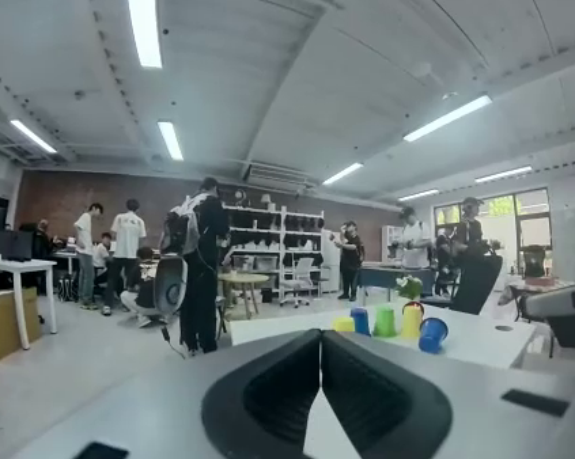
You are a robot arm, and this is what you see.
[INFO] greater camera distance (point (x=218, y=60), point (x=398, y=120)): point (x=398, y=120)
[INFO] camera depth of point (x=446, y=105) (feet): 6.4
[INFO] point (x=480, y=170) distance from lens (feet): 11.0
